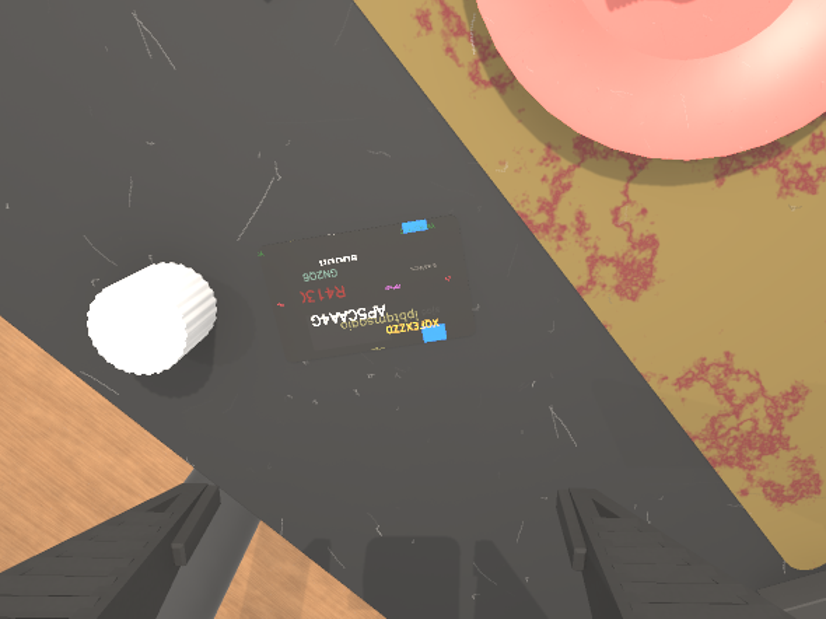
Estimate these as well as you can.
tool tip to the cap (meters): 0.16
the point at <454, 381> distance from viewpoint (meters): 0.26
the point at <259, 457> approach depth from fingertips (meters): 0.15
